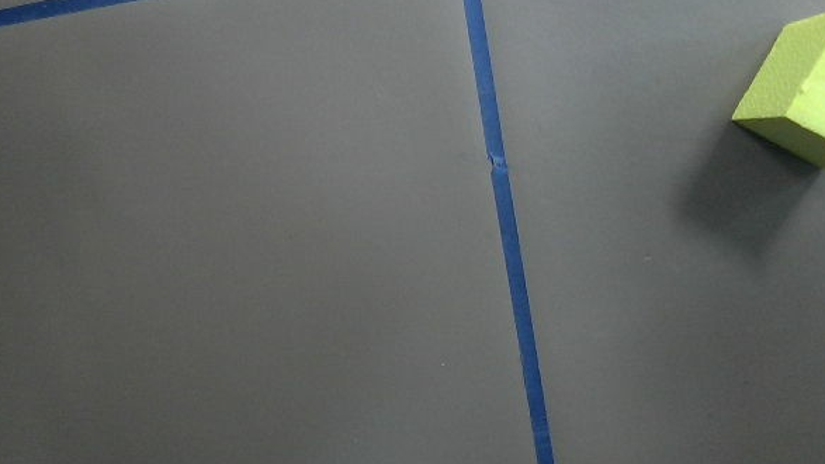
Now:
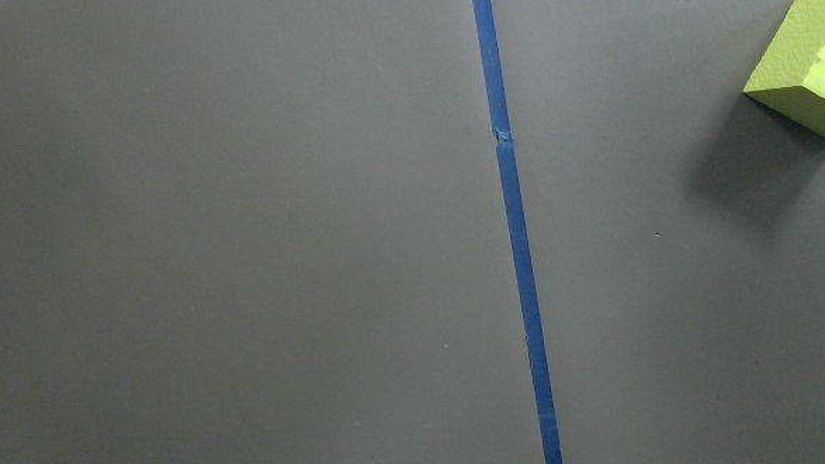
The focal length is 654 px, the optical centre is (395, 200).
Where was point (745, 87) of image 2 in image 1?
[733, 115]
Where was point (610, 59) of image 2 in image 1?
[602, 87]
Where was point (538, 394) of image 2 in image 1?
[533, 412]
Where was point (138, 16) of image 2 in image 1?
[145, 44]
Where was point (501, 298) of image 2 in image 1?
[496, 318]
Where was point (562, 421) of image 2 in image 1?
[556, 438]
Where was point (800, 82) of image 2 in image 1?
[784, 113]
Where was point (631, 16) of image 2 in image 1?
[622, 45]
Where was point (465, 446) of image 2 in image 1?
[461, 462]
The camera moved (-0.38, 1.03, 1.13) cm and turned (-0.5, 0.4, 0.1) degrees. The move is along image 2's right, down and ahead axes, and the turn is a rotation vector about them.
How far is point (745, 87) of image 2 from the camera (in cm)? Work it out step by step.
In image 1: (733, 115)
Lens distortion: small
With the camera's turn undone = (733, 115) rotated by (0.5, -0.4, -0.1) degrees = (727, 109)
Disparity in y = 109 − 87 = 22 px
Pixels from centre = 109 − 200 = -91 px
Depth = (focal length × move down − pixels from centre × move ahead) / disparity = (654 × 1.03 − (-91) × 1.13) / 22 = (673.62 − (-102.83)) / 22 = 776.45 / 22 = 35.3 cm
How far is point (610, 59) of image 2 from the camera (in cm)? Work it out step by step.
In image 1: (602, 87)
Lens distortion: small
With the camera's turn undone = (602, 87) rotated by (0.5, -0.4, -0.1) degrees = (597, 81)
Disparity in y = 81 − 59 = 22 px
Pixels from centre = 81 − 200 = -119 px
Depth = (focal length × move down − pixels from centre × move ahead) / disparity = (654 × 1.03 − (-119) × 1.13) / 22 = (673.62 − (-134.47)) / 22 = 808.09 / 22 = 36.7 cm
